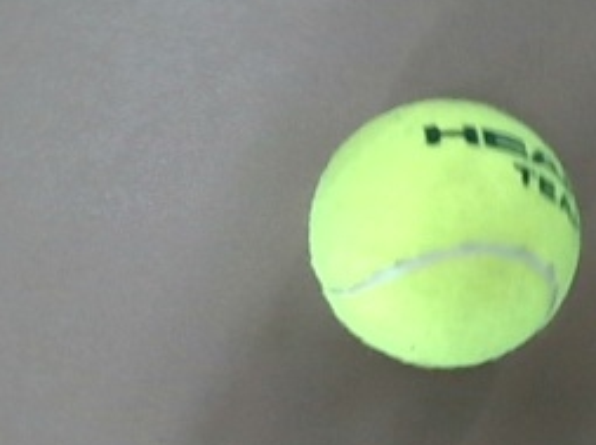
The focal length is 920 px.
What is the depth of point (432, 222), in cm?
20.9
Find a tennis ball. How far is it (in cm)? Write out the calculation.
Location: (444, 213)
Opposite edges: (309, 233), (578, 233)
Span in the image = 578 − 309 = 269 px
Actual span ≈ 6.5 cm
Depth = focal length × actual span ÷ span in the image = 920 × 6.5 ÷ 269 = 22.2 cm
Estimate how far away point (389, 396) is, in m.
0.264
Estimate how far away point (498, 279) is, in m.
0.210
